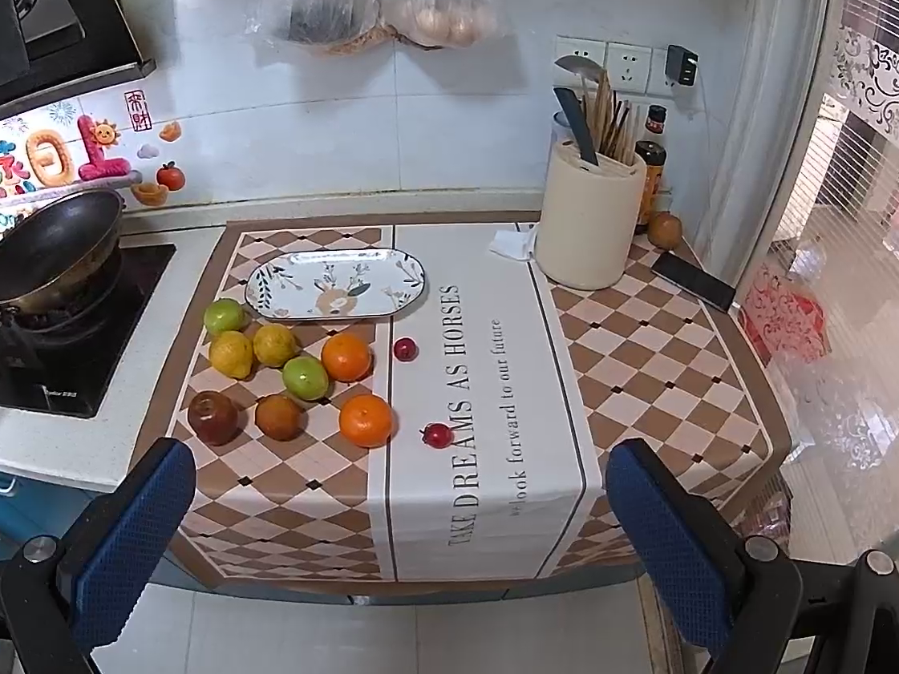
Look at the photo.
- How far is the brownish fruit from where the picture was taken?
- About 554 mm.
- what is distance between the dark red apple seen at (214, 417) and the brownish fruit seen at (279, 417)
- About 80 mm.
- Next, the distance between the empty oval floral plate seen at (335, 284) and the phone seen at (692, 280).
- About 605 mm.
